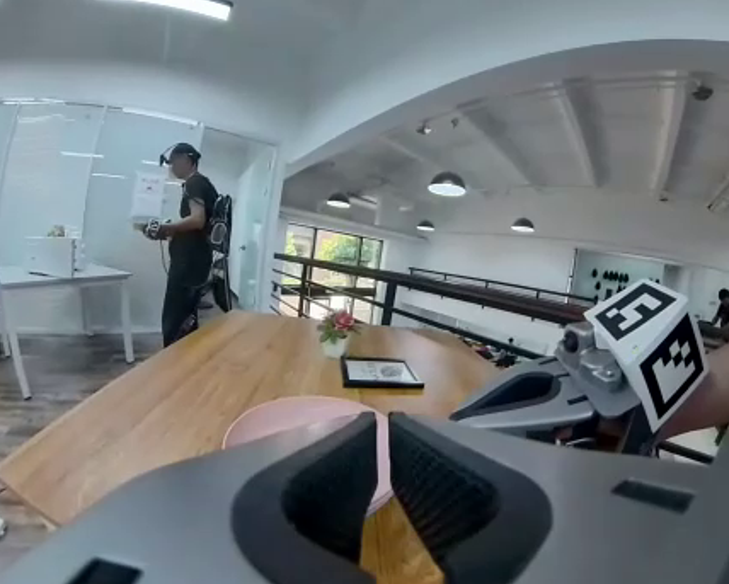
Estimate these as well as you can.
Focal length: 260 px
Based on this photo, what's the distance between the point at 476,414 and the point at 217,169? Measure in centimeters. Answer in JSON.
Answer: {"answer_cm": 397.6}
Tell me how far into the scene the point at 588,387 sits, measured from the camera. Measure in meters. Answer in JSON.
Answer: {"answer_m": 0.132}
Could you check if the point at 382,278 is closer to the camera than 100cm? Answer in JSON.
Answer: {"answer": false}
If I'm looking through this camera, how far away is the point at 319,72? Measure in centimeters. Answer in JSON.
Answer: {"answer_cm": 246.2}
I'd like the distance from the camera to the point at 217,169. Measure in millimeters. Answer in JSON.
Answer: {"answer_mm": 3060}
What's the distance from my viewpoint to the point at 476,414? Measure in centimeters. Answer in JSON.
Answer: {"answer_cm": 16.8}
